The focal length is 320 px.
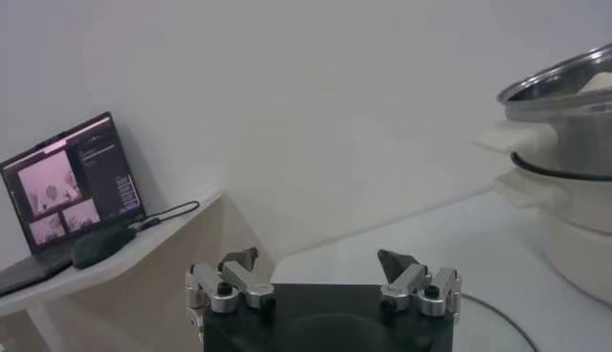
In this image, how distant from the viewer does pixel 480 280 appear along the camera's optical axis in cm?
41.7

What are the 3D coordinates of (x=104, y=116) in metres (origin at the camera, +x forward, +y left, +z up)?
(0.705, 0.459, 0.138)

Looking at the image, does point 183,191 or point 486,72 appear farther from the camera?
point 183,191

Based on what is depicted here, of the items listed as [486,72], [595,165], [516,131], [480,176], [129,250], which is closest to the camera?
[595,165]

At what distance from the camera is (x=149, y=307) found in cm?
83.5

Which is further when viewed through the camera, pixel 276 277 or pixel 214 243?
pixel 214 243

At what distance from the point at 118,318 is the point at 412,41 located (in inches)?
39.50

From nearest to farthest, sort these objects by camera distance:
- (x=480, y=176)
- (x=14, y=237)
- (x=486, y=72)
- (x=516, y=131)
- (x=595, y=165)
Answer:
(x=595, y=165) → (x=516, y=131) → (x=486, y=72) → (x=480, y=176) → (x=14, y=237)

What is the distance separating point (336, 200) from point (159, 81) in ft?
1.531

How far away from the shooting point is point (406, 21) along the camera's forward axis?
588 mm

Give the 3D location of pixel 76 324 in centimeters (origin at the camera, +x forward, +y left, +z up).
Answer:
(88.4, 65.8, -41.8)

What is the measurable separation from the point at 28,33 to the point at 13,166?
1.050 ft

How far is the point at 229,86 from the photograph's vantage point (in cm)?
66.6

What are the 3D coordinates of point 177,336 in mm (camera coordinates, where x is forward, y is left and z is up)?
(847, 353, -430)

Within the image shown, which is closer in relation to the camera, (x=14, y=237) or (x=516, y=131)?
(x=516, y=131)

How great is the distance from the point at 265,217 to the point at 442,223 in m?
0.377

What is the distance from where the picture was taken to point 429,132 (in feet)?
2.066

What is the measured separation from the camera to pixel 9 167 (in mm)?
770

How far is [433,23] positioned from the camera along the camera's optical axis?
1.909 ft

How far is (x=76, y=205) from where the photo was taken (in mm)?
743

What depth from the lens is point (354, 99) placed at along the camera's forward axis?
635 mm

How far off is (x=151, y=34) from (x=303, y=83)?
34.3 cm

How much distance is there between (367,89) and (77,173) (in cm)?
69.0
